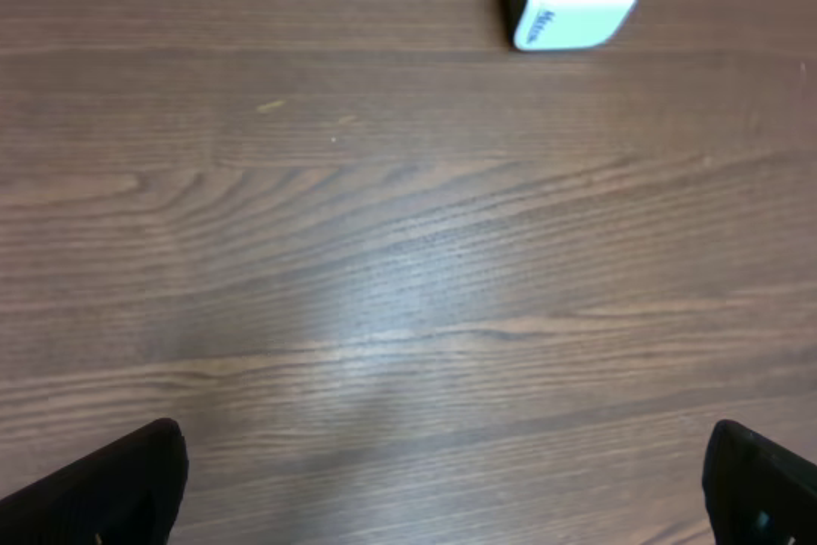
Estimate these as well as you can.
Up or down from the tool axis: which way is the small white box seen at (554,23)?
It's up in the gripper's frame.

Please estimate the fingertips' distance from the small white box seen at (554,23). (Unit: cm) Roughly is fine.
Around 36 centimetres to the small white box.

